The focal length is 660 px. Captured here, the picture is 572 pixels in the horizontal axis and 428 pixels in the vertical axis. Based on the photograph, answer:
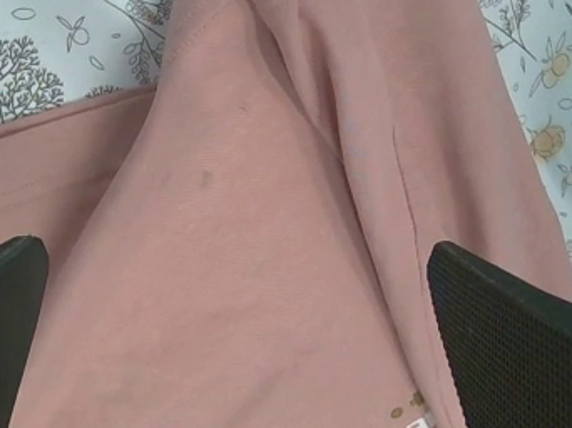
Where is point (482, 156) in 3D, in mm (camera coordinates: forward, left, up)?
(313, -92, 27)

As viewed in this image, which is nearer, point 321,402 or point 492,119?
point 492,119

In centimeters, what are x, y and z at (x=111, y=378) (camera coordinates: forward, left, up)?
(28.0, 7.5, -7.0)

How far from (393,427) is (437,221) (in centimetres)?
12.2

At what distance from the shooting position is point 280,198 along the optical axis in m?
0.278

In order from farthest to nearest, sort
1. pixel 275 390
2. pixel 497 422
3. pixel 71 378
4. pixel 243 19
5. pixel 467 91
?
pixel 275 390 > pixel 467 91 > pixel 71 378 > pixel 243 19 > pixel 497 422

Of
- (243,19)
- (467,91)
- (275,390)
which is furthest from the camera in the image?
(275,390)

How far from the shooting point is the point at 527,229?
0.346 meters

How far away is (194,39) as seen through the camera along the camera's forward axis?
0.230 meters

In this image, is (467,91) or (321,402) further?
(321,402)

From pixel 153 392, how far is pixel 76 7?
16.8cm

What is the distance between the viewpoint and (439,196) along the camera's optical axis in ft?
1.030

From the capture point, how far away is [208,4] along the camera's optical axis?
0.745 feet

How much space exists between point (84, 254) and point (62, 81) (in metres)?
0.068

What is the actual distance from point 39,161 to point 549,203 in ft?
0.821

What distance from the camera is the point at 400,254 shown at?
0.314 m

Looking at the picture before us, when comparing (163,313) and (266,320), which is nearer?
(163,313)

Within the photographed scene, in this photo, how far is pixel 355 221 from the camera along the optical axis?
30.0 cm

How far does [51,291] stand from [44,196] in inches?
1.52

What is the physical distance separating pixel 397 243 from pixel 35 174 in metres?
0.165

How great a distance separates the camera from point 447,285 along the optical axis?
0.143 meters

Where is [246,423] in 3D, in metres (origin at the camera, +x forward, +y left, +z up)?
(0.321, 0.019, -0.101)

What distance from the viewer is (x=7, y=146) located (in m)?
0.223
